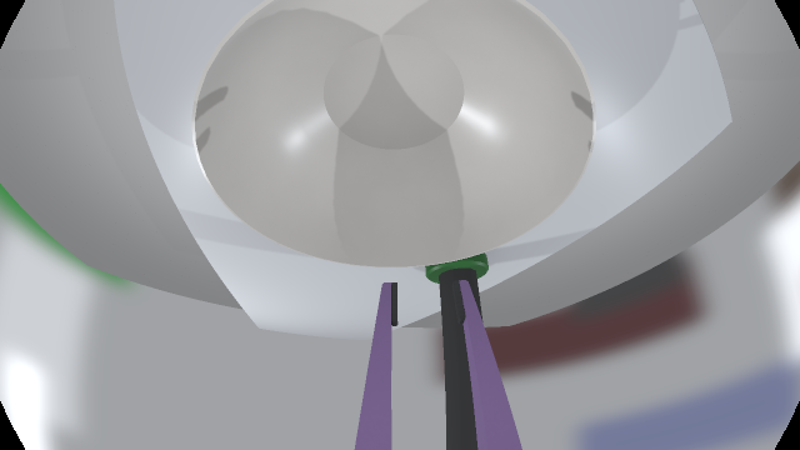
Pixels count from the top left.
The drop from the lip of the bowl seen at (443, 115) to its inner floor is 7 centimeters.
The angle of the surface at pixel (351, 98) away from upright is 90°.
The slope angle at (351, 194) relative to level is 51°.
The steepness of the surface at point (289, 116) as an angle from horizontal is 42°.
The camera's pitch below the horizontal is 30°.
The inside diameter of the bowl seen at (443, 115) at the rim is 17 centimeters.
